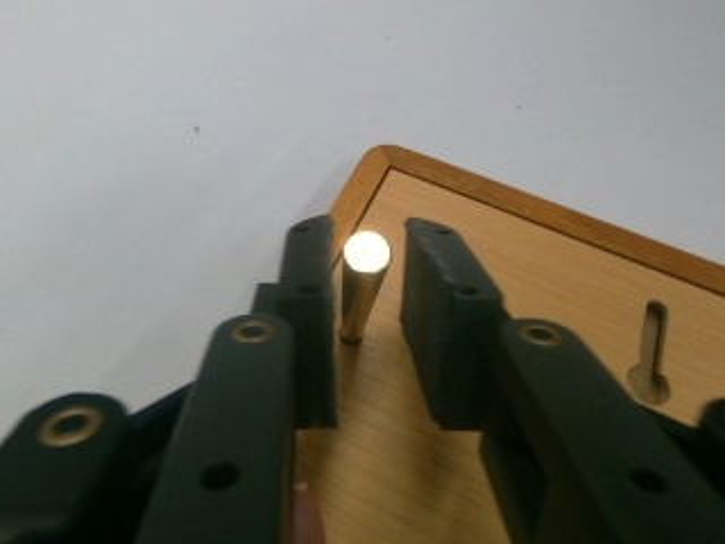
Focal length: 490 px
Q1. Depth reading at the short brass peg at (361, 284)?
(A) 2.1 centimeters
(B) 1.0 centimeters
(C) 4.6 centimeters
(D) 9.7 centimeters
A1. D

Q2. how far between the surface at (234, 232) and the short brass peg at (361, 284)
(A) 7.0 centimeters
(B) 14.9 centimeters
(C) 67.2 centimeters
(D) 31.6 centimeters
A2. A

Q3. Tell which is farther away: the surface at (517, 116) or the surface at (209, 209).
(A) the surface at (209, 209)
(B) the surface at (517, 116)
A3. B

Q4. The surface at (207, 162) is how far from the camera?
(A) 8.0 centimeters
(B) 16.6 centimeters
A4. B

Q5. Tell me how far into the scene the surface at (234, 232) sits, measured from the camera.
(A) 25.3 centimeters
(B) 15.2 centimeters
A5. B

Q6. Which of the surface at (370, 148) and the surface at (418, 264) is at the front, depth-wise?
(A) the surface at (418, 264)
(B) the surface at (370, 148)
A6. A

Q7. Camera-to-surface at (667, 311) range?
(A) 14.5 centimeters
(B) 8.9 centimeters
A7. A

